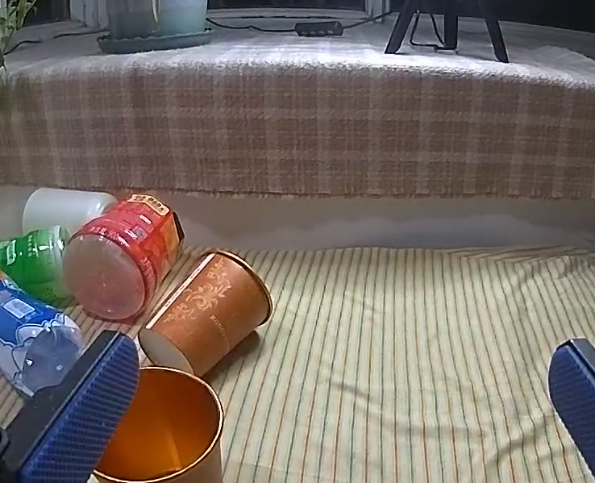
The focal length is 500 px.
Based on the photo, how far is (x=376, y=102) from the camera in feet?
1.46

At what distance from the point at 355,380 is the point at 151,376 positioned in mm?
162

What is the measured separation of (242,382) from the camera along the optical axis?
1.147 feet

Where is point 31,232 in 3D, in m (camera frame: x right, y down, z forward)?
(-0.247, -0.003, 0.413)

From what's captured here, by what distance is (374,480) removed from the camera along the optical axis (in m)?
0.27

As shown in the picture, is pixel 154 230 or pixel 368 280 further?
pixel 368 280

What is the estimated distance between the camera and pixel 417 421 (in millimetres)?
310

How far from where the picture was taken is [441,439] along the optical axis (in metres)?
0.29

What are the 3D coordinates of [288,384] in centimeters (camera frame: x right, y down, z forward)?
(-0.8, 10.3, 34.7)

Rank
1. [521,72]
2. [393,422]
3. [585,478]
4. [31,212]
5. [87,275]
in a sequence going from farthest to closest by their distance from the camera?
[31,212]
[521,72]
[87,275]
[393,422]
[585,478]

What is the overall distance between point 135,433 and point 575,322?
354mm

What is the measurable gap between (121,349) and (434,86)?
0.40 metres

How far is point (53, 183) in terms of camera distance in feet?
1.67

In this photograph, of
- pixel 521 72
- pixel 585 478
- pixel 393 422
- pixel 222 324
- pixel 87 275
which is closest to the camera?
pixel 585 478

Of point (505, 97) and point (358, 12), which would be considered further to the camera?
point (358, 12)

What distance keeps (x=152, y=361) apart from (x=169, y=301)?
0.157 feet

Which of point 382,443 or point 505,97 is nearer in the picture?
point 382,443

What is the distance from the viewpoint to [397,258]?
1.610ft

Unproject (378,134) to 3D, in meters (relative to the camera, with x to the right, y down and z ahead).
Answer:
(0.076, -0.101, 0.458)

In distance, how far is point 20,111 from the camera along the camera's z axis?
18.64 inches

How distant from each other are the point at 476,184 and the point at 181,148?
0.979 feet

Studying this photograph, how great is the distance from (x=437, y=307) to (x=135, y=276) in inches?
10.06

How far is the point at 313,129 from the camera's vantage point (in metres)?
0.46
